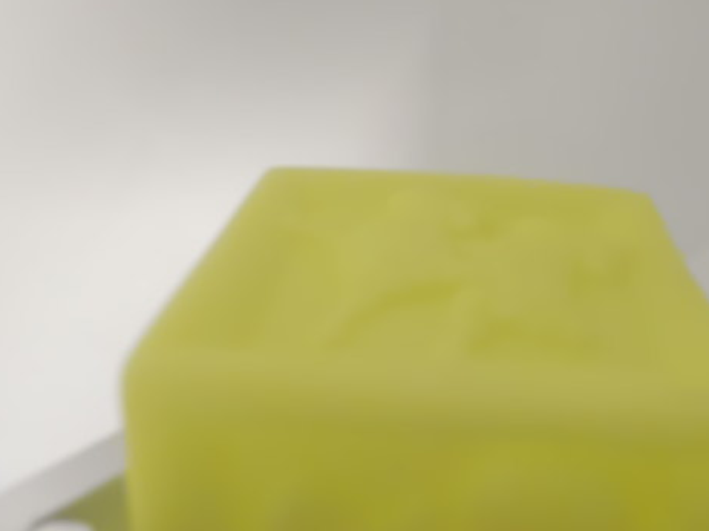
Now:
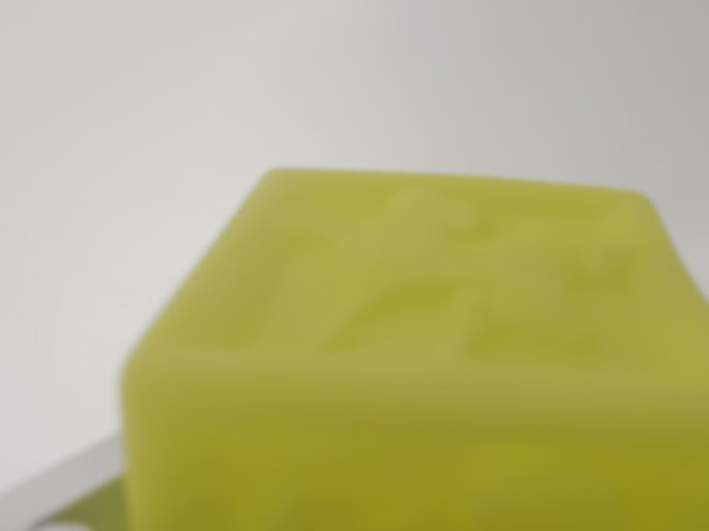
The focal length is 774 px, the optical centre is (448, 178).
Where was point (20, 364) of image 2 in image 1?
out of view
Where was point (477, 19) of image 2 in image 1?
[495, 89]
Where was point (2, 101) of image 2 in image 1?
out of view
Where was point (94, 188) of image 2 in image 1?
out of view
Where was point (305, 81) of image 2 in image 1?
[169, 206]
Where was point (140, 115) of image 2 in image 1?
out of view
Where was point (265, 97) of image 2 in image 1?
[94, 234]
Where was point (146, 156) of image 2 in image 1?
out of view
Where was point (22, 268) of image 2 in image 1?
out of view
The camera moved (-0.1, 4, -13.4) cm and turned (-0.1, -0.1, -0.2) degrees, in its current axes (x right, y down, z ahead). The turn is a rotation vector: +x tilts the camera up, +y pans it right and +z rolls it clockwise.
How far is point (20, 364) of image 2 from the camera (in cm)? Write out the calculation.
Same point in image 1: out of view, so can't triangulate
Estimated depth ≈ 32.1 cm
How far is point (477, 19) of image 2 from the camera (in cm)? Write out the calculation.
Same point in image 1: (495, 89)
Lens distortion: small
Corrected for the turn = (495, 89) rotated by (0.1, 0.1, 0.2) degrees = (497, 88)
Disparity in y = 88 - 19 = 69 px
Pixels from centre = 88 - 178 = -90 px
Depth = (focal length · move down - pixels from centre · move ahead) / disparity = (774 · 4 - (-90) · (-13.4)) / 69 = (3096 - 1206) / 69 = 1890 / 69 = 27.4 cm
